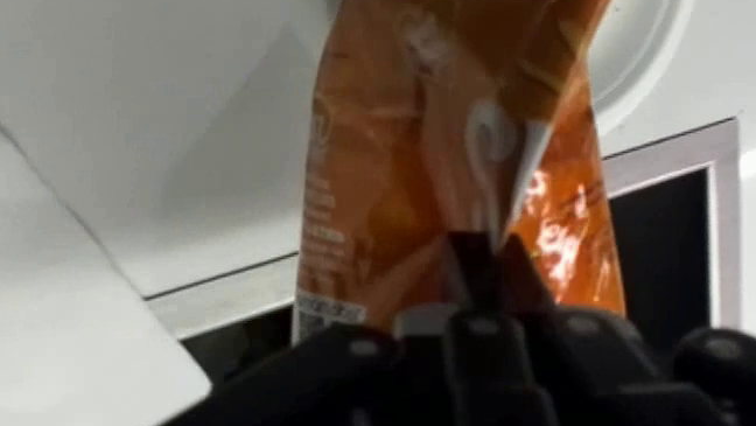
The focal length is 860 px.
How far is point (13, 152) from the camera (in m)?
0.255
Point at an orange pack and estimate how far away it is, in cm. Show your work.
Pixel: (454, 132)
Opposite edges: (311, 117), (595, 130)
Size in pixels = sqrt((595 - 311)^2 + (130 - 117)^2) = 284 px
Physical size ≈ 5.7 cm
Distance from the camera = focal length * physical size / size in pixels = 860 * 5.7 / 284 = 17.3 cm
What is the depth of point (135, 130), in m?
0.270
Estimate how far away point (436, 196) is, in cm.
16.3
